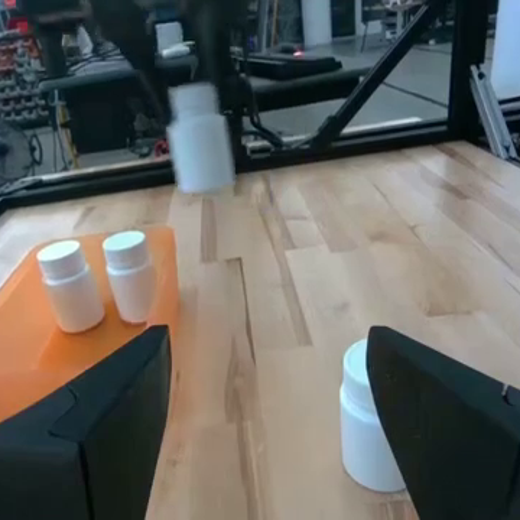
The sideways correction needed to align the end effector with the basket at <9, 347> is 16.9 centimetres left.
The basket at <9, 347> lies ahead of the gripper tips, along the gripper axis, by 19.9 centimetres.
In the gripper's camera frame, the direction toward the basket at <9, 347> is down.
